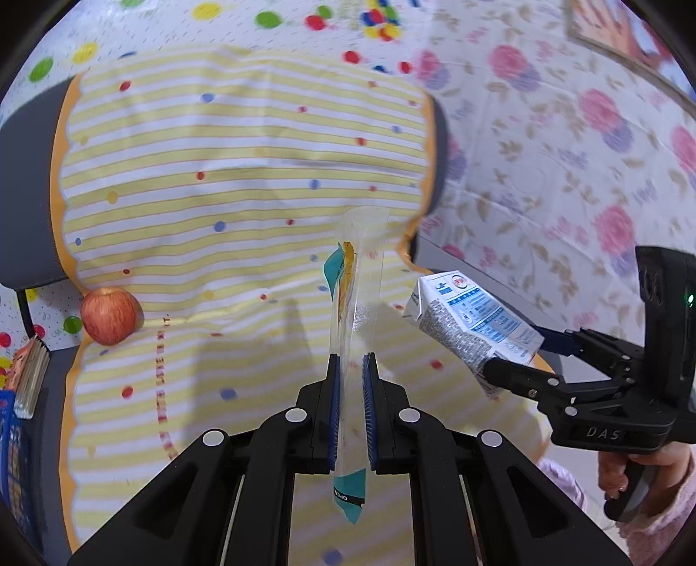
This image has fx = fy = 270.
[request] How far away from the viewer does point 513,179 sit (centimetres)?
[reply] 51.0
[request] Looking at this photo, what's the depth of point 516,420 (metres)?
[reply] 0.230
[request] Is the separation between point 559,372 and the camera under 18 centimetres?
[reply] No
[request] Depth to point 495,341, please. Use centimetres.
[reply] 16.1
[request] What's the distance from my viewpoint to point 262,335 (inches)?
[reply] 11.2
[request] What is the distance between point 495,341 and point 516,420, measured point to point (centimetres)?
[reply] 15.1
